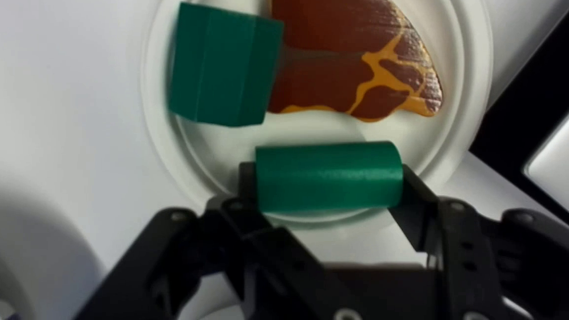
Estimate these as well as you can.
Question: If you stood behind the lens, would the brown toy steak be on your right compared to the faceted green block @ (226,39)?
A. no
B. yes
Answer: B

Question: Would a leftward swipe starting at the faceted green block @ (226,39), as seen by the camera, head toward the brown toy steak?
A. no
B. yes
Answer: A

